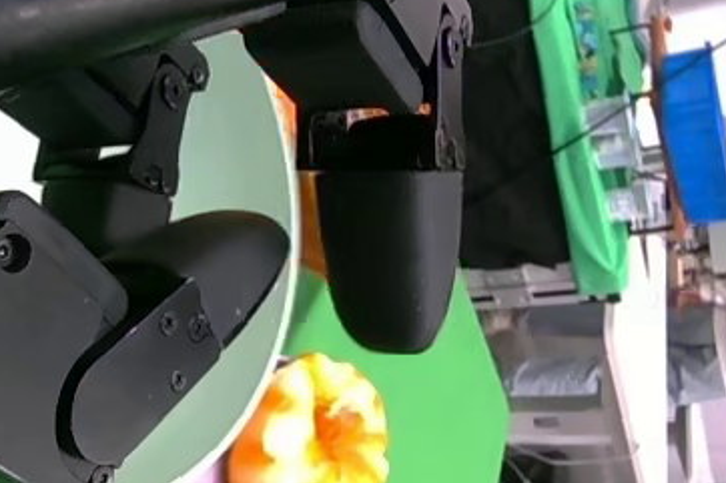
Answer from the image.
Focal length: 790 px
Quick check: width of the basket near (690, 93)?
8.6 cm.
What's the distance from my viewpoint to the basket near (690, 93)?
116.9 cm.
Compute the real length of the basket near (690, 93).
27.2 cm.
